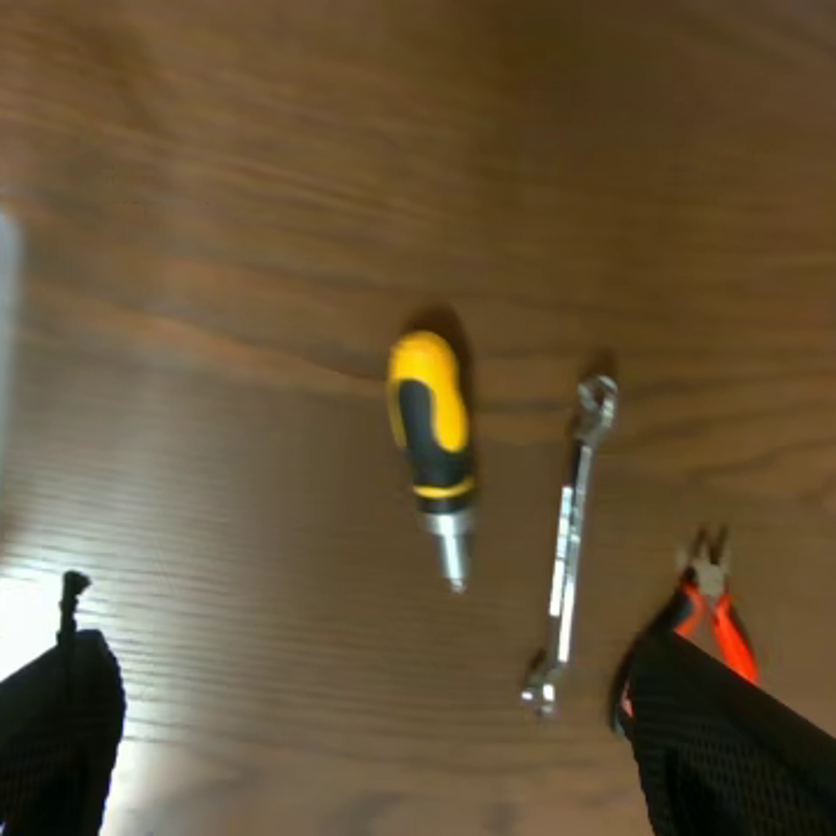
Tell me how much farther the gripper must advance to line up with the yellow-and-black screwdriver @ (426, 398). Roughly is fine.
0.20 meters
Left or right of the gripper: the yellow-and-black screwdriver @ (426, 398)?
Right
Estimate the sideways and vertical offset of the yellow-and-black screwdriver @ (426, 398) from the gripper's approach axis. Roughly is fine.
0.02 meters to the right and 0.05 meters down
